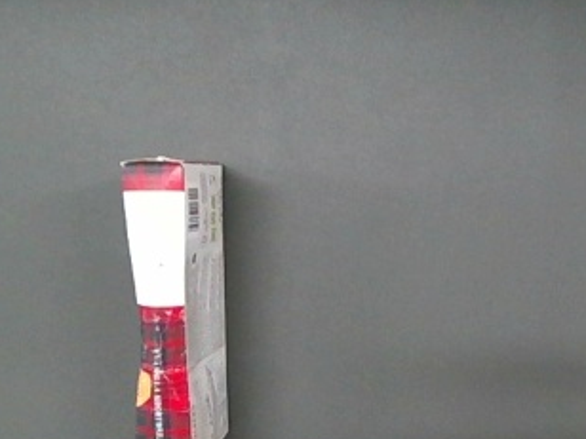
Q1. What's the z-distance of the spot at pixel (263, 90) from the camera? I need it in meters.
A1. That's 0.540 m.

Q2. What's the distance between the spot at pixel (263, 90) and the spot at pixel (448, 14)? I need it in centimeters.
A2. Somewhere around 13.8 cm.

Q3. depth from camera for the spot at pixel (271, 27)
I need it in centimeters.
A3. The spot at pixel (271, 27) sits about 53.7 cm away.

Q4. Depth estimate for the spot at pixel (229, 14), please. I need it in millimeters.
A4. Maybe 540 mm.

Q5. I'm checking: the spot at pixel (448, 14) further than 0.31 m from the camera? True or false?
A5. True.

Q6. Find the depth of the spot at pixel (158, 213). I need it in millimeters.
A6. Roughly 454 mm from the viewpoint.

